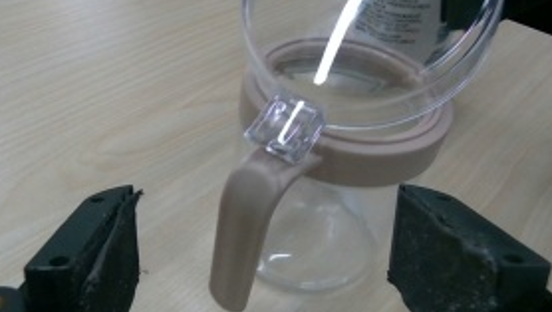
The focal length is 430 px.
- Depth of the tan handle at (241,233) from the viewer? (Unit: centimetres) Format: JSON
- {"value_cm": 13.9}
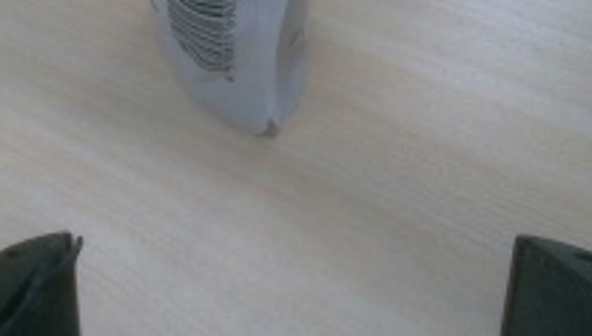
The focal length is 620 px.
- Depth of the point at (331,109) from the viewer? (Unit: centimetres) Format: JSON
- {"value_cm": 19.5}
